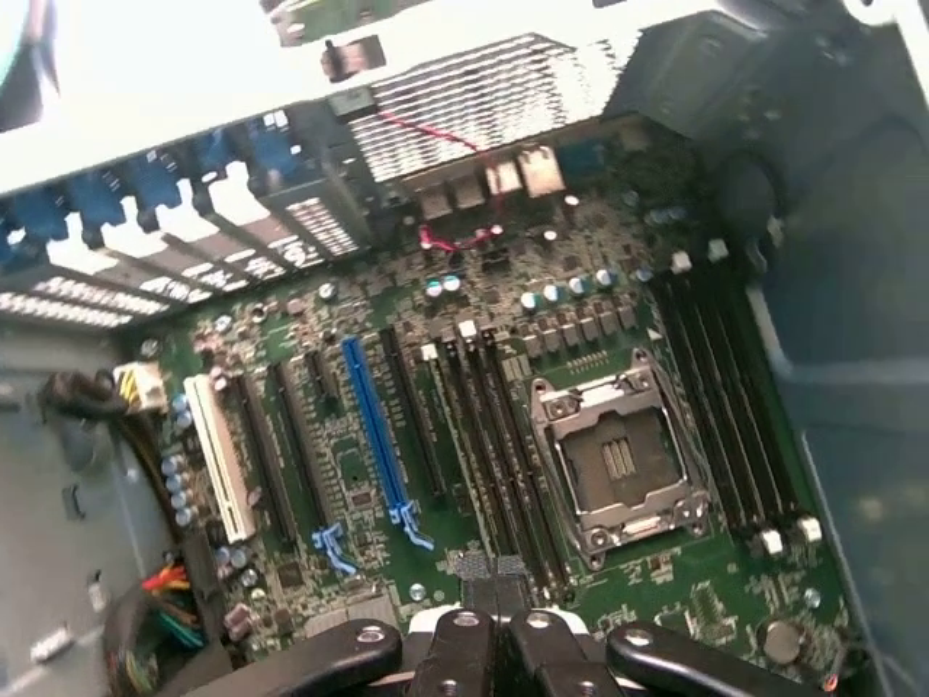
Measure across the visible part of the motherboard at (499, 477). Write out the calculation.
Actual span ≈ 30.7 cm
Opposite edges: (217, 566), (775, 391)
Apparent span = √((775 - 217)² + (566 - 391)²) = 585 px
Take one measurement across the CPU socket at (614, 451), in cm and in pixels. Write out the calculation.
Actual span ≈ 8.5 cm
Opposite edges: (591, 382), (645, 538)
Apparent span = √((645 - 591)² + (538 - 382)²) = 165 px
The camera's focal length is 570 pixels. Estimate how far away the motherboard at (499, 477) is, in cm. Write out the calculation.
Depth = focal length · actual span / apparent span = 570 · 30.7 / 585 = 29.9 cm
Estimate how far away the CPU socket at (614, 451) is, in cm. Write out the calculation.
Depth = focal length · actual span / apparent span = 570 · 8.5 / 165 = 29.4 cm
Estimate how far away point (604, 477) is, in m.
0.298
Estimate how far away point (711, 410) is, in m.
0.301
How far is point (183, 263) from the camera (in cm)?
24.3
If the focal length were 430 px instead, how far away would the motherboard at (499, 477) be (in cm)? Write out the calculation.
Depth = focal length · actual span / apparent span = 430 · 30.7 / 585 = 22.6 cm
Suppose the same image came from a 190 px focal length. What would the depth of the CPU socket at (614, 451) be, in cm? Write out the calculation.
Depth = focal length · actual span / apparent span = 190 · 8.5 / 165 = 9.8 cm
